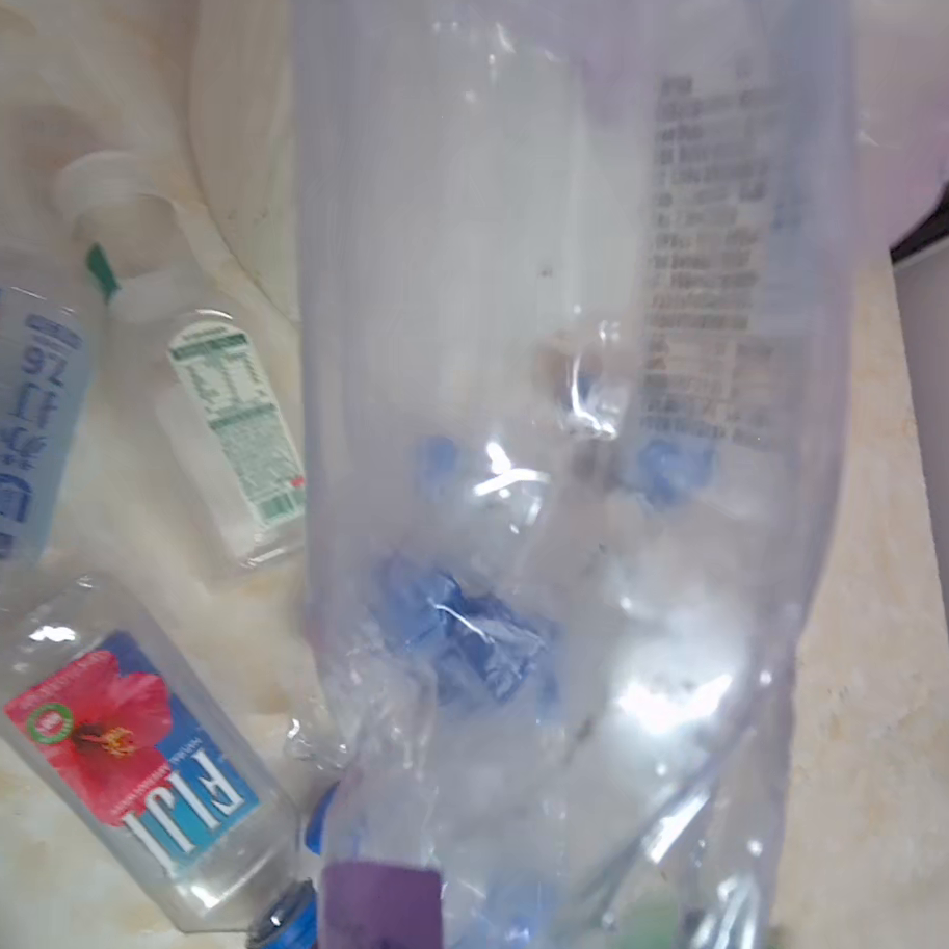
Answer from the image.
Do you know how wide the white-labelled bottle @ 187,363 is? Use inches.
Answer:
Approx. 2.0 in.
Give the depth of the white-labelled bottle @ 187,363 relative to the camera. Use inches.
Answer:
Approx. 10.2 in.
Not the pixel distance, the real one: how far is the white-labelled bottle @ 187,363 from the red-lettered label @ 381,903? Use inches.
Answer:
Approx. 10.0 in.
